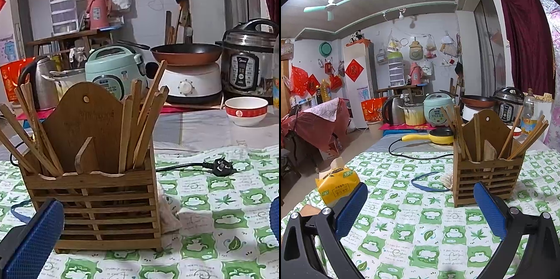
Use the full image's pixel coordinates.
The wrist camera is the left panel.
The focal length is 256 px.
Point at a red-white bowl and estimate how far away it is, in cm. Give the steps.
Position in the image: (246, 110)
Opposite edges: (225, 111), (267, 111)
Size in the image = 267 - 225 = 42 px
True size ~ 11.3 cm
Distance from the camera = focal length * true size / size in the image = 256 * 11.3 / 42 = 68.9 cm
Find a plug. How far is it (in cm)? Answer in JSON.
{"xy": [221, 168], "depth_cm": 43.4}
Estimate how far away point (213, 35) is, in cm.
215.1
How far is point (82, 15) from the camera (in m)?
2.05
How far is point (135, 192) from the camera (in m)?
0.26
